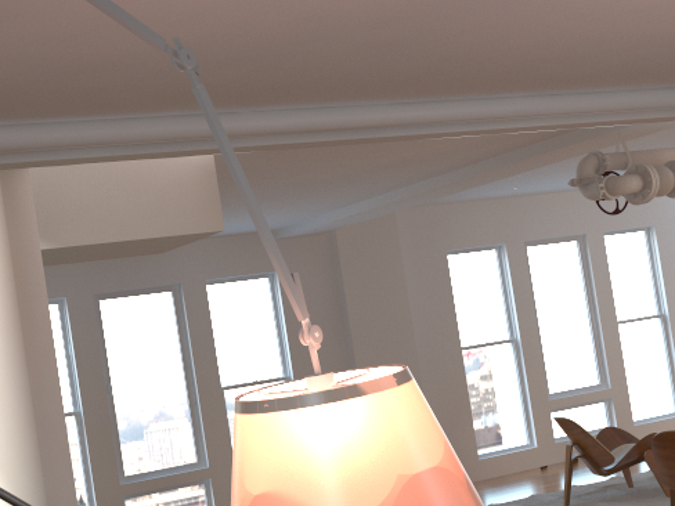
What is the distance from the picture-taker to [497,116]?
3906mm

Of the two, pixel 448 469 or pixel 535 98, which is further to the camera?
pixel 535 98

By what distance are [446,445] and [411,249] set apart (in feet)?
35.3

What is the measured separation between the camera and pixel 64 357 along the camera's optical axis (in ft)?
34.5

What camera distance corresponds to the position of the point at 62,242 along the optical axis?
222 inches

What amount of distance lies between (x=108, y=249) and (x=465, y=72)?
3.08m

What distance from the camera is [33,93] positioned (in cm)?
286

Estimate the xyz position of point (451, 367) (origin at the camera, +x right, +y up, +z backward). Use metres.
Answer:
(1.14, -1.14, -12.29)

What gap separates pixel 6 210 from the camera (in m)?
4.71

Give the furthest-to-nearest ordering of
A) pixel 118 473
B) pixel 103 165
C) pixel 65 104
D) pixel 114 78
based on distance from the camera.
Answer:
pixel 118 473 → pixel 103 165 → pixel 65 104 → pixel 114 78

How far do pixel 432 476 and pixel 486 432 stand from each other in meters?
11.2

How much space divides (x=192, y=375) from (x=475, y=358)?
3115 mm

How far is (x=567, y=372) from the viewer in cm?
1309

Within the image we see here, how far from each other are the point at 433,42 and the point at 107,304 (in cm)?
810

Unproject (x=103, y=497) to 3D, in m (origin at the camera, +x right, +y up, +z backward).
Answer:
(-2.02, -2.10, -10.39)

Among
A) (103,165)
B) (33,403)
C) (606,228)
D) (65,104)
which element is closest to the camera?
(65,104)

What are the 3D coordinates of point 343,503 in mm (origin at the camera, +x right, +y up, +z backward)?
(7, -289, -1404)

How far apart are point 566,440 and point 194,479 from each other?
13.9 feet

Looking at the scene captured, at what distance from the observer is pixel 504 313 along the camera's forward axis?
42.1 feet

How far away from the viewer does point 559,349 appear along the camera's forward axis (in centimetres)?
1308

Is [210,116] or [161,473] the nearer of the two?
[210,116]

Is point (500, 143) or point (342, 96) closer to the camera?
point (342, 96)

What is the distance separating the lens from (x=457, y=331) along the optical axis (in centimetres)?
1239
